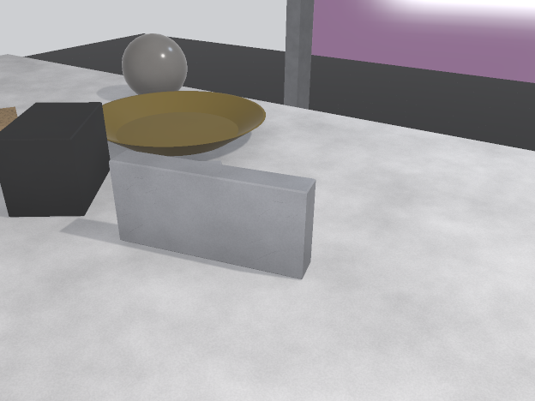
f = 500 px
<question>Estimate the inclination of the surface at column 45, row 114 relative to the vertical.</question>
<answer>approx. 90°</answer>
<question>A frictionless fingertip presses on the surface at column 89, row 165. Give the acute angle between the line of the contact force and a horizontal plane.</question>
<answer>approx. 0°</answer>
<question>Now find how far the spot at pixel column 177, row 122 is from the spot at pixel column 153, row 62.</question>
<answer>approx. 83 mm</answer>
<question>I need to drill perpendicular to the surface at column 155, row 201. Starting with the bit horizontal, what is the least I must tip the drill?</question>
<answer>approx. 0°</answer>
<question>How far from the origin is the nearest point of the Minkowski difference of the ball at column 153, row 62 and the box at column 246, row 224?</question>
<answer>approx. 252 mm</answer>
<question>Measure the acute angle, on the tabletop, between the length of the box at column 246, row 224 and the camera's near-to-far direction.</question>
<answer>approx. 71°</answer>
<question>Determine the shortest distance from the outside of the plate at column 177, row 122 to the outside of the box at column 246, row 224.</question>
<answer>approx. 86 mm</answer>
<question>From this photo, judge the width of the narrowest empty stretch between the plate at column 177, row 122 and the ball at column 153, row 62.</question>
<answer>approx. 13 mm</answer>
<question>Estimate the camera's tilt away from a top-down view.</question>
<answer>approx. 63°</answer>
